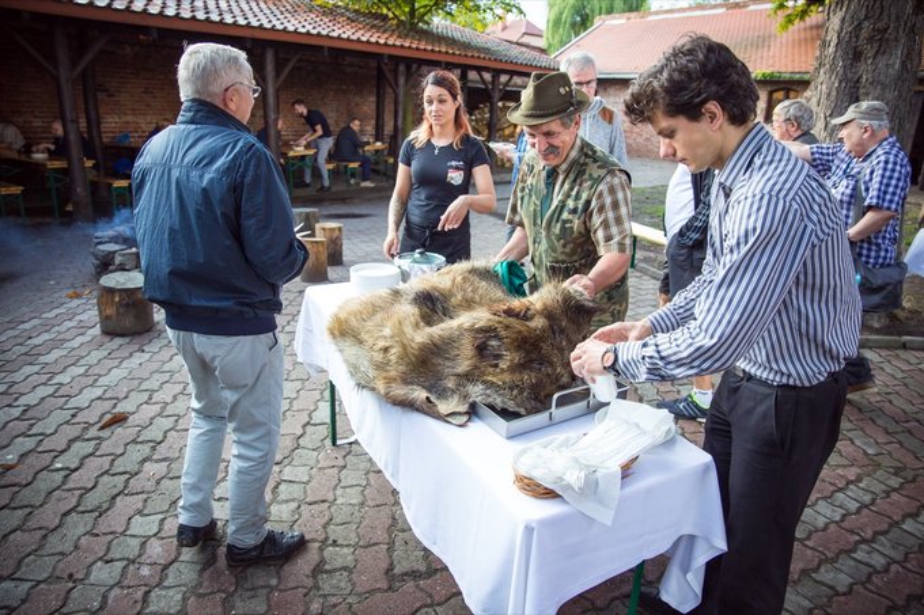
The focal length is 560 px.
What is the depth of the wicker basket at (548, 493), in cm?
144.4
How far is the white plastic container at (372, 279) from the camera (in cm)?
268.4
